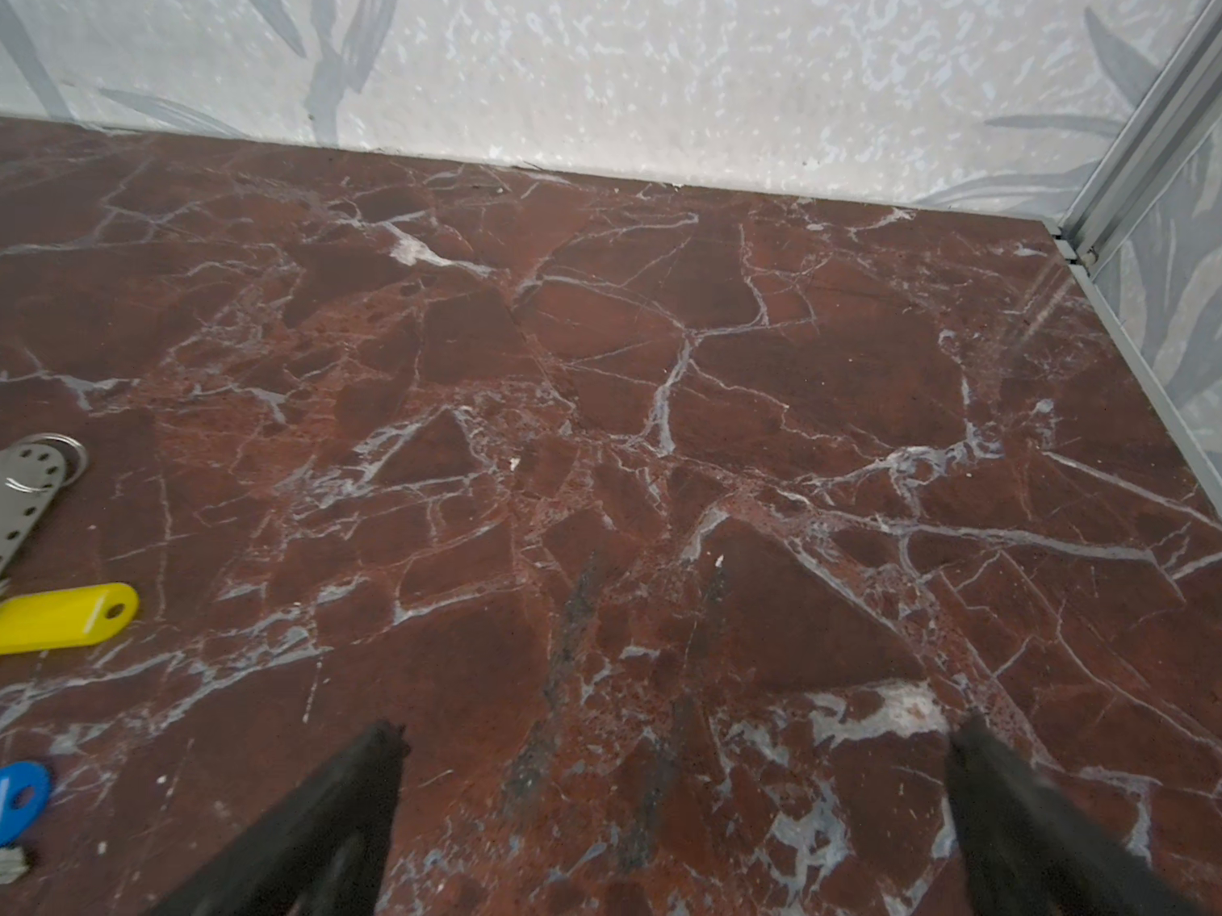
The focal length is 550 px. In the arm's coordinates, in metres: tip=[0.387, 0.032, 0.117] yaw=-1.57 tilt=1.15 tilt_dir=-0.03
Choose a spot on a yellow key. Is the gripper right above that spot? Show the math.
Yellow key: at (54, 619)
Where the gripper would land: (640, 824)
Offset right in the image ≈ -0.212 m
Offset up in the image ≈ 0.058 m
Image right, in the arm's axes = (cos(yaw), sin(yaw)) = (cos(-1.57), sin(-1.57)) = (0.001, -1.000)
Image up, in the arm's axes = (-sin(yaw), cos(yaw)) = (1.000, 0.001)
Move = offset right × image right + offset up × image up = -0.212 × (0.001, -1.000) + 0.058 × (1.000, 0.001) = (0.058, 0.212) m
Target = tip + move = (0.387, 0.032) + (0.058, 0.212) = (0.445, 0.244) m
Length of the move = √(0.058² + 0.212²) = 0.220 m
Lined up (within 0.02 m)? 0.220 ≥ 0.02, so no
